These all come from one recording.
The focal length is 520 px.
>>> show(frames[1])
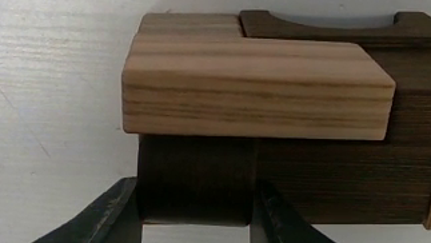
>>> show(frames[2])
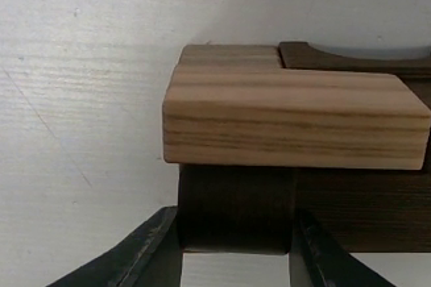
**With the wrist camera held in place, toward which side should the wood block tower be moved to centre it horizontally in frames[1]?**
left

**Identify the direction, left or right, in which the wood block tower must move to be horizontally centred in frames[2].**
left

